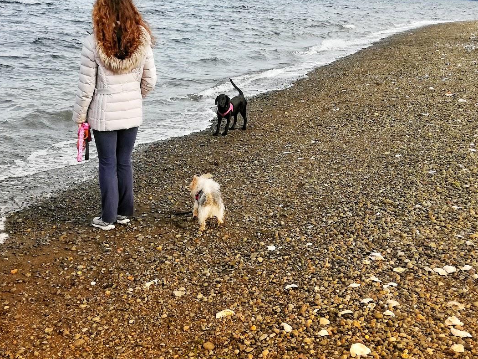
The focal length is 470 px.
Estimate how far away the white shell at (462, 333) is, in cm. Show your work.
Opposite edges: (449, 330), (471, 336)
Real span ≈ 20.2 cm
Span in the image = √((471 − 449)² + (336 − 330)²) = 23 px
Distance = focal length × real span / span in the image = 470 × 20.2 / 23 = 412.8 cm
